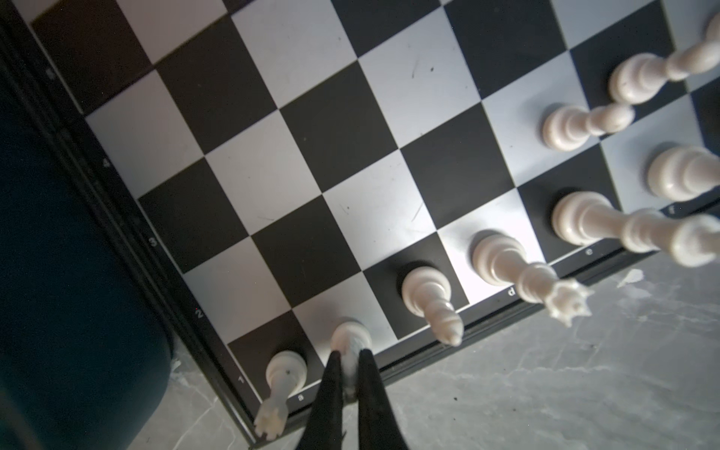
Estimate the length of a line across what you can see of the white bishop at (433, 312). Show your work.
Real size ≈ 3.1 cm
Edge pixels: (417, 267), (444, 343)
Size in pixels = √((444 − 417)² + (343 − 267)²) = 81 px
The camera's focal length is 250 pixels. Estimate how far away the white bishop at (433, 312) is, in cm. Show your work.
Depth = focal length × real size ÷ size in pixels = 250 × 3.1 ÷ 81 = 9.6 cm
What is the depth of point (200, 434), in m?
0.148
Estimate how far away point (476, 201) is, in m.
0.104
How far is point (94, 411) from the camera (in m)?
0.087
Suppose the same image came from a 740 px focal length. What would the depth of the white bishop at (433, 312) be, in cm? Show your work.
Depth = focal length × real size ÷ size in pixels = 740 × 3.1 ÷ 81 = 28.3 cm
